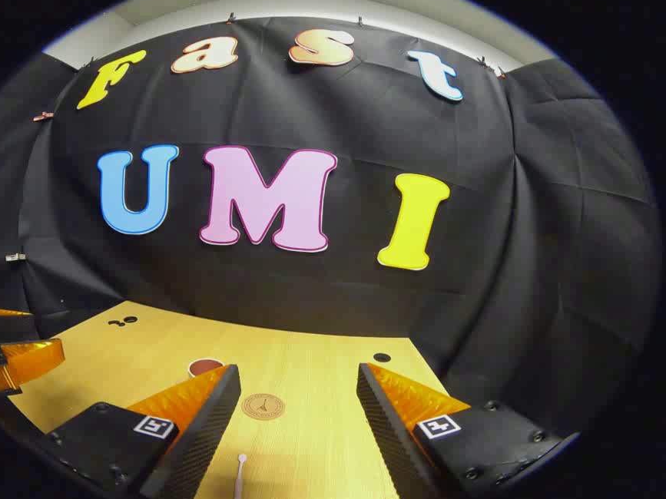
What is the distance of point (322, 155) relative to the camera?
615 millimetres

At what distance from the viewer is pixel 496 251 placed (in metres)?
0.72

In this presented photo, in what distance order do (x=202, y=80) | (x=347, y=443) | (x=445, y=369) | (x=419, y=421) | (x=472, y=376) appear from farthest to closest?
(x=445, y=369) > (x=472, y=376) > (x=202, y=80) > (x=347, y=443) > (x=419, y=421)

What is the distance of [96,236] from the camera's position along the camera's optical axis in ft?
1.87

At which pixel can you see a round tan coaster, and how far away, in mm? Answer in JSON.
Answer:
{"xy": [263, 407], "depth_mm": 382}

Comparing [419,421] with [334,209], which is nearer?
[419,421]

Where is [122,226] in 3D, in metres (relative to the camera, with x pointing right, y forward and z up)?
(-0.660, 0.572, 0.096)

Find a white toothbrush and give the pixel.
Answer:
(239, 485)

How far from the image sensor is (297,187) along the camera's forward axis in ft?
2.06

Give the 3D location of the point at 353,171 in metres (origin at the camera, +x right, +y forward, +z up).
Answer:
(0.062, 0.639, 0.238)

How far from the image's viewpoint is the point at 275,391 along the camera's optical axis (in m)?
0.44

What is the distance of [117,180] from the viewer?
526 mm

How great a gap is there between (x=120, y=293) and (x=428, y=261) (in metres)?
1.10

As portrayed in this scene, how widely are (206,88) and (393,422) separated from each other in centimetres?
85.8

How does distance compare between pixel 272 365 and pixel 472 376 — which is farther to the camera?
pixel 472 376

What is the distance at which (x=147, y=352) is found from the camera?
46.1 centimetres

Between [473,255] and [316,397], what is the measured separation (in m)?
0.66

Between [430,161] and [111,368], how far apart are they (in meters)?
1.08

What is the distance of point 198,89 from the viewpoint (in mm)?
509
